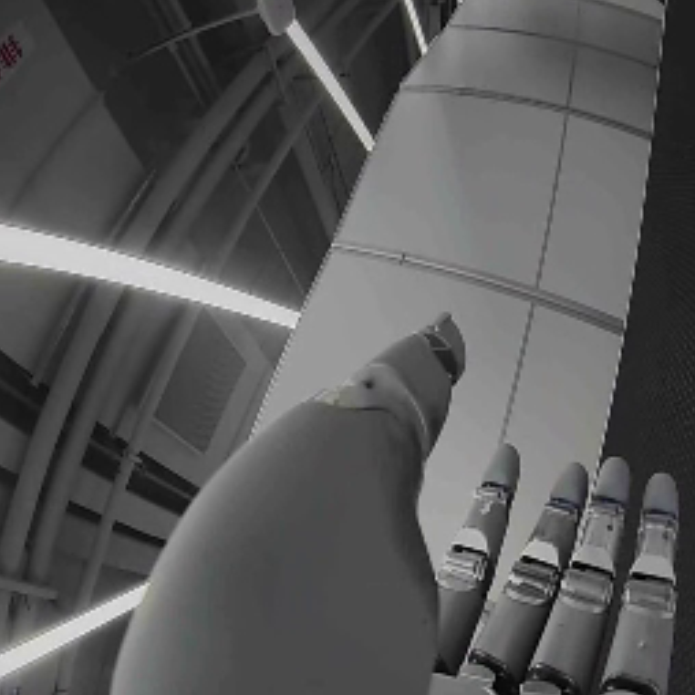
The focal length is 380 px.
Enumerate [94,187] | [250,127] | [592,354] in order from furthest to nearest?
[250,127]
[94,187]
[592,354]

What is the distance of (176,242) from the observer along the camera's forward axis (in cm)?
218.5

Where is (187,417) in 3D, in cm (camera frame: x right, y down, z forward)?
(-137.0, 42.7, 298.7)

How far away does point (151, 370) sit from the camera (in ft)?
7.894

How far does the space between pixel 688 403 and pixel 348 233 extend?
4.443 ft

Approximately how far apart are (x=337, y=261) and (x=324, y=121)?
95.89 inches

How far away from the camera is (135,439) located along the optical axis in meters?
2.017

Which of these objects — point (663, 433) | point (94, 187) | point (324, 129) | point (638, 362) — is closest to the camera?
point (663, 433)

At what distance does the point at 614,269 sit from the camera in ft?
3.373

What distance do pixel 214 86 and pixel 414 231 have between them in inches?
82.46

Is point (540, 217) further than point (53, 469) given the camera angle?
No

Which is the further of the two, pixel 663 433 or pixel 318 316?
pixel 318 316

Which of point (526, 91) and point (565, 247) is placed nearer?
point (565, 247)

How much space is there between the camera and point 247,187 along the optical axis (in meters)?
2.827

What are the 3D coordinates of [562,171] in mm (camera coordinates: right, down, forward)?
(779, -572, 1222)

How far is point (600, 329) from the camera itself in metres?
0.987

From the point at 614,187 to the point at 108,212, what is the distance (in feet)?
8.596

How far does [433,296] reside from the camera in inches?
48.91

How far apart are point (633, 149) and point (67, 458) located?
2.895m

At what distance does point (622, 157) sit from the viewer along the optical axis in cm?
113.9

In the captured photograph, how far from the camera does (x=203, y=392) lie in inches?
122.65

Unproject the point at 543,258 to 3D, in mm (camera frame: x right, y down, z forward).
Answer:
(645, -266, 1142)

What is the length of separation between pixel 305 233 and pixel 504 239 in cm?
278.5
